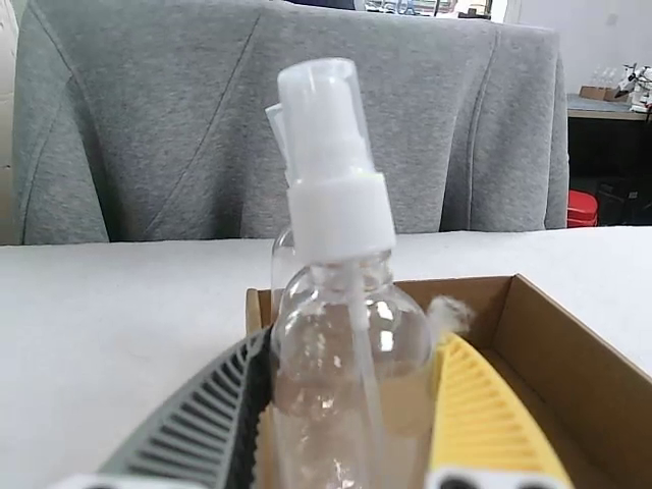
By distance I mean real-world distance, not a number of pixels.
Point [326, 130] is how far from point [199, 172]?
That's roughly 0.357 m.
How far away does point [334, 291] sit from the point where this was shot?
Depth: 0.100 m.
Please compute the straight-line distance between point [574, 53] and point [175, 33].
Looks like 2.253 m.
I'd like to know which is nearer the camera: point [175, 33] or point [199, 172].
Should be point [175, 33].
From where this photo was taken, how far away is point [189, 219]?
About 0.451 m.
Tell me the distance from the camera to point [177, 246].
About 0.421 m.
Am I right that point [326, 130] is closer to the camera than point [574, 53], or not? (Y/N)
Y.
